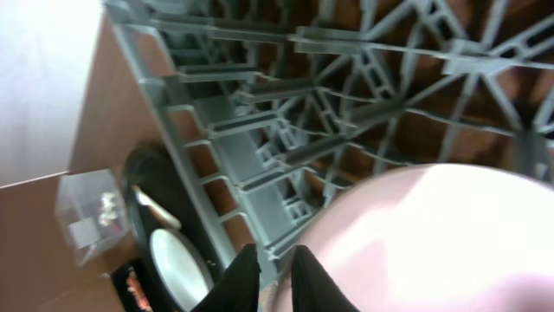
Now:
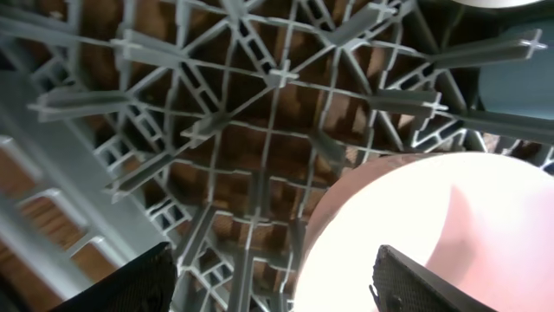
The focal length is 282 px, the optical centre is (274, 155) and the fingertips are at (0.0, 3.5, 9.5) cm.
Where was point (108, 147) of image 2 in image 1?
[264, 150]
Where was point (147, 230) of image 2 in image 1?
[281, 217]
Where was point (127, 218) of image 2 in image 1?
[267, 205]
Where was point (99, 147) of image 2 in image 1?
[260, 148]
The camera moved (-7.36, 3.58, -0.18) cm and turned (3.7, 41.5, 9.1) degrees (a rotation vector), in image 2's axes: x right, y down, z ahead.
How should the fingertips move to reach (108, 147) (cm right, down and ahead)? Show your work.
Match in image 1: (264, 150)
Lens distortion: small
Without the rotation = (264, 150) rotated by (-3.7, -41.5, -9.1) degrees = (8, 194)
Disparity in x = 8 - 108 = -100 px
Pixels from centre = 8 - 274 = -266 px
Depth = (focal length * move right - pixels from centre * move ahead) / disparity = (282 * (-7.36) - (-266) * (-0.18)) / (-100) = (-2075.52 - 47.88) / (-100) = -2123.4 / (-100) = 21.2 cm
Right of the camera: about -12.6 cm
Down from the camera: about -0.6 cm
Offset = (right, down, depth) - fingertips = (-12.6, -0.6, 21.2) - (0.0, 3.5, 9.5) = (-12.6, -4.1, 11.7) cm
Between the fingers? no
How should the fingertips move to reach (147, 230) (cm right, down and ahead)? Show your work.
Match in image 1: (281, 217)
Lens distortion: small
Without the rotation = (281, 217) rotated by (-3.7, -41.5, -9.1) degrees = (53, 276)
Disparity in x = 53 - 147 = -94 px
Pixels from centre = 53 - 274 = -221 px
Depth = (focal length * move right - pixels from centre * move ahead) / disparity = (282 * (-7.36) - (-221) * (-0.18)) / (-94) = (-2075.52 - 39.78) / (-94) = -2115.3 / (-94) = 22.5 cm
Right of the camera: about -10.3 cm
Down from the camera: about 6.1 cm
Offset = (right, down, depth) - fingertips = (-10.3, 6.1, 22.5) - (0.0, 3.5, 9.5) = (-10.3, 2.6, 13.0) cm
Between the fingers? no
